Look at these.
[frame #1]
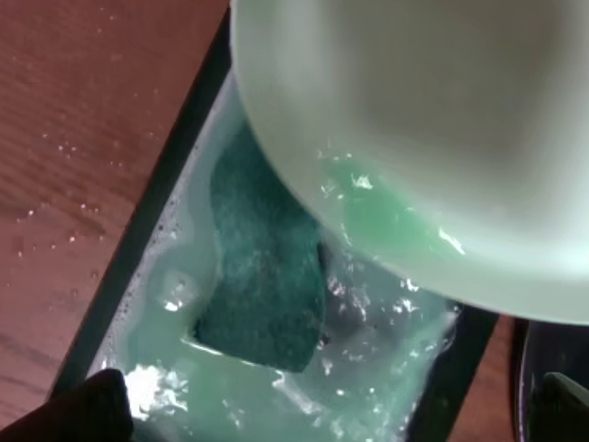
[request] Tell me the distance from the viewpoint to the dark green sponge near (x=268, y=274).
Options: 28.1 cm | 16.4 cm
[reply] 28.1 cm
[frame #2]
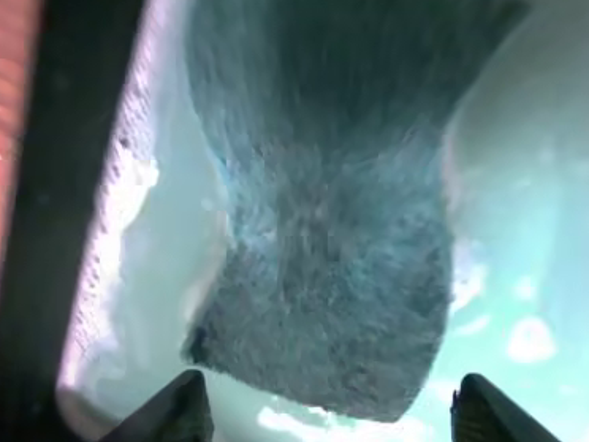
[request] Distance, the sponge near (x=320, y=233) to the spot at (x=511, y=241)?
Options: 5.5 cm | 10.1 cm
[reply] 5.5 cm
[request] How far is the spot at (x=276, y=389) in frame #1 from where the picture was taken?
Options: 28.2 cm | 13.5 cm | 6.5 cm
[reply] 28.2 cm
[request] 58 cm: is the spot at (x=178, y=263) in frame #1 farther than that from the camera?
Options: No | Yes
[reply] No
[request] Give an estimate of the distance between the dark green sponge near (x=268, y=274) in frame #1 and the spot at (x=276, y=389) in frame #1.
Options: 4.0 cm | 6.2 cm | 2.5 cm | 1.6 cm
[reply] 6.2 cm
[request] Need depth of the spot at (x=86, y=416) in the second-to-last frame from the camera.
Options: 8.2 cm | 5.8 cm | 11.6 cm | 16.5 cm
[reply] 8.2 cm
